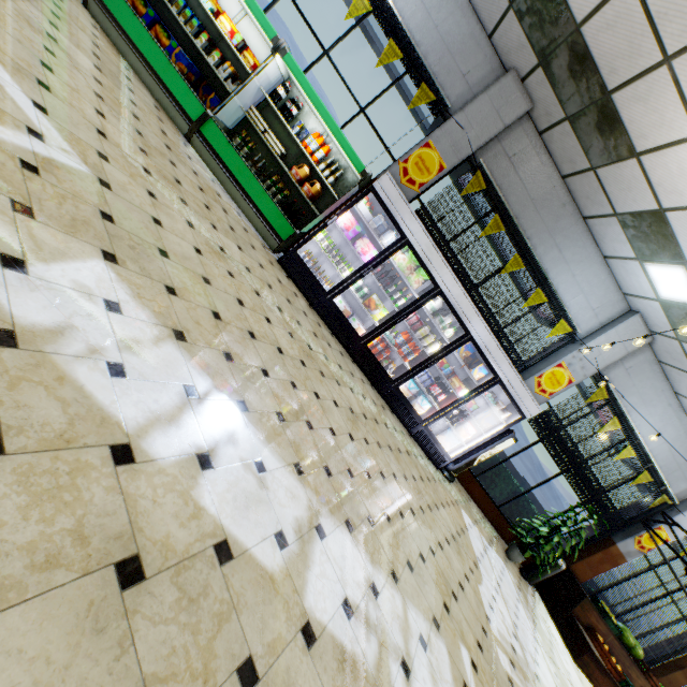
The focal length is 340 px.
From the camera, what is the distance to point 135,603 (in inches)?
45.3

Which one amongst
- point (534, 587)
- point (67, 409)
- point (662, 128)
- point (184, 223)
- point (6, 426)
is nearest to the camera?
point (6, 426)

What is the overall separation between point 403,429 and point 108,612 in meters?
5.73

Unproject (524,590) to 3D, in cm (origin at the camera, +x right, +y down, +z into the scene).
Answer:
(377, 516, 717)

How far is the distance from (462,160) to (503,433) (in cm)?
527

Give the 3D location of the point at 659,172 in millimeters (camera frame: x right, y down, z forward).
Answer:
(4167, -2257, 4527)

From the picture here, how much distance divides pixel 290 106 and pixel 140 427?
6205 mm

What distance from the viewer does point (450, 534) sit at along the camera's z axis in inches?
195

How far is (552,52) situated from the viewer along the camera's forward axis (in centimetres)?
485

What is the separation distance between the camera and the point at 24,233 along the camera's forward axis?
5.49 feet

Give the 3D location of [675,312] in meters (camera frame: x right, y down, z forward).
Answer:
(5.72, -0.53, 5.91)

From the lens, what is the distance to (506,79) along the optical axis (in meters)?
5.76

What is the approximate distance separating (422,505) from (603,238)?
5.86 meters

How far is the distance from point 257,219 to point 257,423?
437 cm

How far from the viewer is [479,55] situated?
588 centimetres

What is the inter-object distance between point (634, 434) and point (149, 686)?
392 inches

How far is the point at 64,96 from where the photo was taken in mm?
2885

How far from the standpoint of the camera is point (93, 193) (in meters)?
2.39

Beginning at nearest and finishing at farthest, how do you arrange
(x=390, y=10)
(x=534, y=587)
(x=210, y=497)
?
1. (x=210, y=497)
2. (x=390, y=10)
3. (x=534, y=587)

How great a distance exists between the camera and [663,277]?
18.5ft

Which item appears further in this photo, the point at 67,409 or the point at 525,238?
the point at 525,238

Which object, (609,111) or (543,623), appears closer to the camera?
(609,111)

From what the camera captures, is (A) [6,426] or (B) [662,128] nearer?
(A) [6,426]
